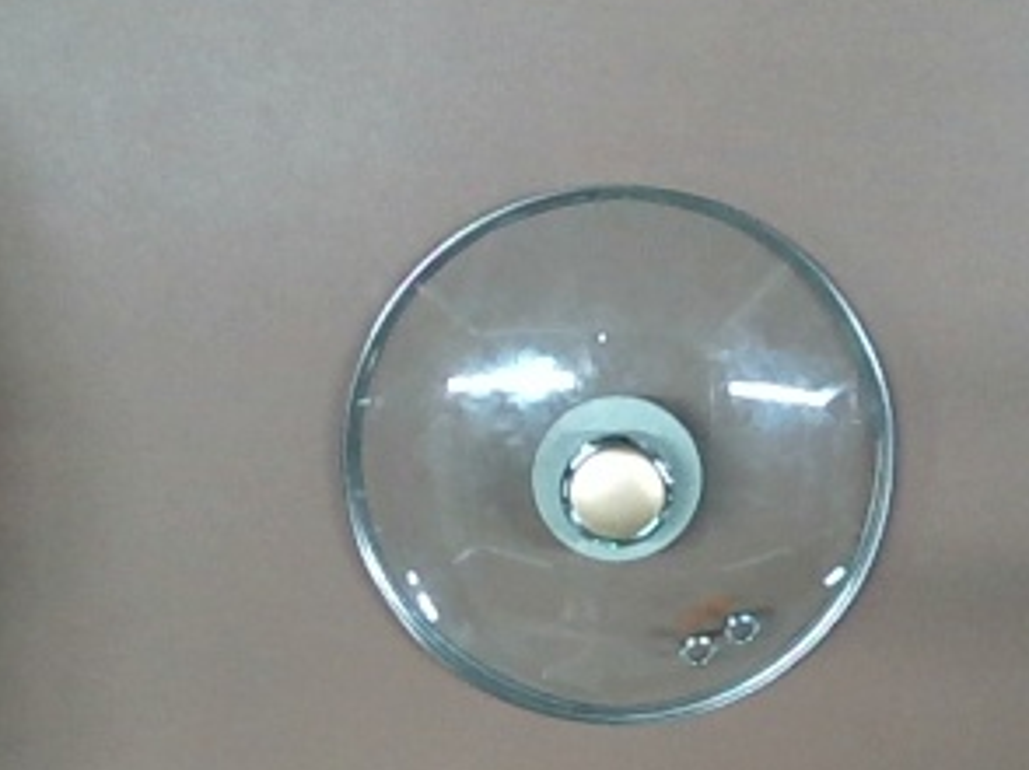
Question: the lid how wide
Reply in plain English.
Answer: The physical width of the lid comes out to 0.242m.

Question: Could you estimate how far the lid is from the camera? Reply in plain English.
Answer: The depth at the lid is 0.592m.

